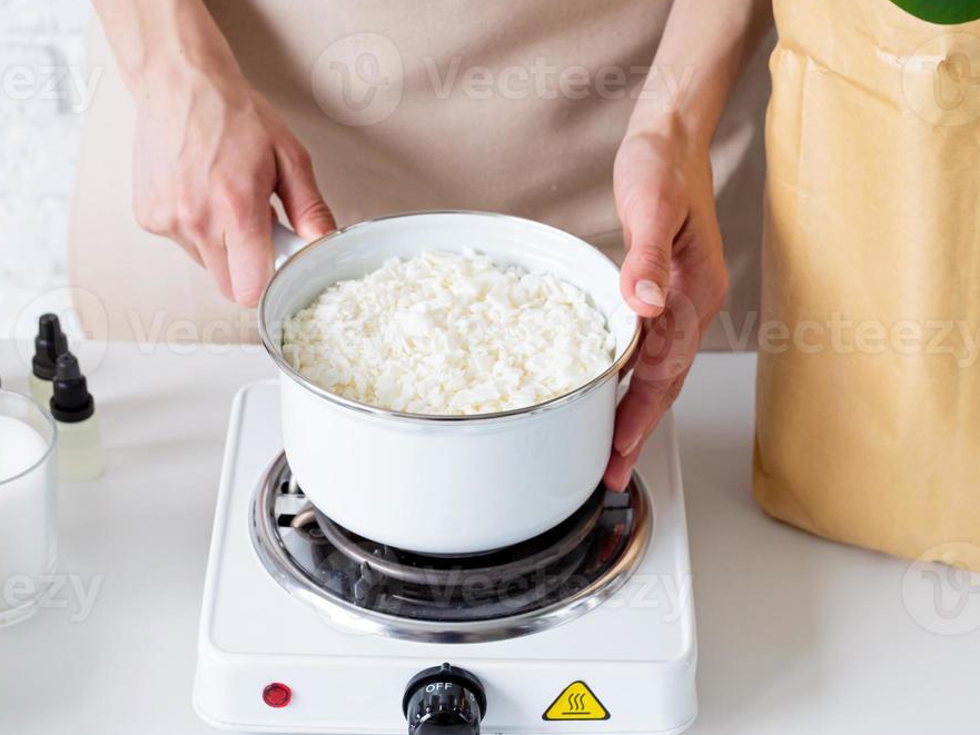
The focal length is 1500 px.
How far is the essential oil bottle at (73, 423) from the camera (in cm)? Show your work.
Opposite edges: (63, 353), (86, 480)
Physical span ≈ 9.7 cm
Apparent span = √((86 - 63)² + (480 - 353)²) = 129 px
Distance from the camera = focal length × physical span / apparent span = 1500 × 9.7 / 129 = 112.8 cm
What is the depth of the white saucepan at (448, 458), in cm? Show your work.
Opposite edges: (259, 335), (639, 335)
Physical span ≈ 22.6 cm
Apparent span = 639 - 259 = 380 px
Distance from the camera = focal length × physical span / apparent span = 1500 × 22.6 / 380 = 89.2 cm
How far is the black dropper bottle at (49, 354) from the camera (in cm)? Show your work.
Opposite edges: (55, 314), (44, 405)
Physical span ≈ 7.3 cm
Apparent span = √((55 - 44)² + (405 - 314)²) = 92 px
Distance from the camera = focal length × physical span / apparent span = 1500 × 7.3 / 92 = 119.0 cm
